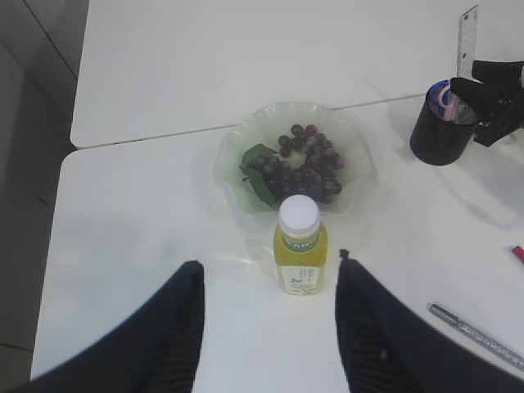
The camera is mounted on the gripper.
the yellow drink bottle at 300,246 camera depth: 41.6 centimeters
left or right the yellow drink bottle at 300,246: right
